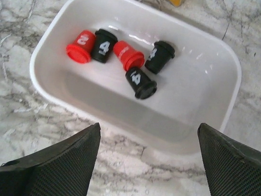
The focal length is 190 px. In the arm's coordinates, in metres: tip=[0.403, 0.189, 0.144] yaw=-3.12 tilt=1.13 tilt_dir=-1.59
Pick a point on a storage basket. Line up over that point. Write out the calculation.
Storage basket: at (194, 86)
Where the gripper would land: (142, 136)
Error right in the picture ≈ 0.081 m
Error up in the picture ≈ 0.083 m
Picture right, in the arm's axes = (cos(yaw), sin(yaw)) = (cos(-3.12), sin(-3.12)) = (-1.000, -0.022)
Picture up, in the arm's axes = (-sin(yaw), cos(yaw)) = (0.022, -1.000)
Move = error right × picture right + error up × picture up = 0.081 × (-1.000, -0.022) + 0.083 × (0.022, -1.000) = (-0.079, -0.085) m
Goal = tip + move = (0.403, 0.189) + (-0.079, -0.085) = (0.324, 0.104) m
Length of the move = √((-0.079)² + (-0.085)²) = 0.116 m
Lined up before the move (within 0.02 m)? 0.116 ≥ 0.02, so no
